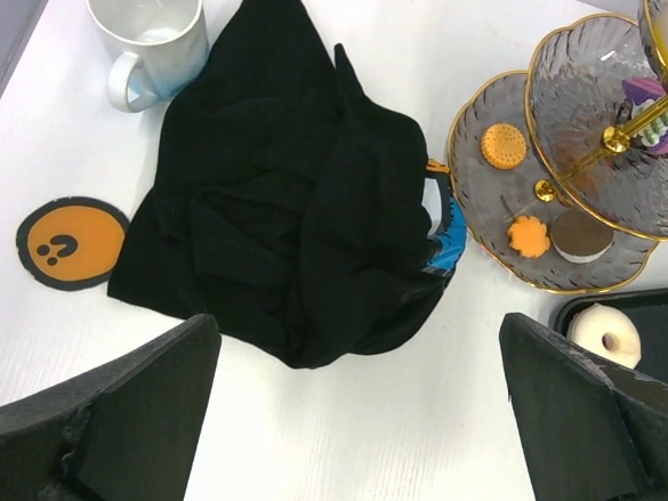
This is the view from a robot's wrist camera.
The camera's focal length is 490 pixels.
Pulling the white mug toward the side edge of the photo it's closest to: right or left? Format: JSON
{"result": "left"}
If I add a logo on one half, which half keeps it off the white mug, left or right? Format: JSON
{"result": "right"}
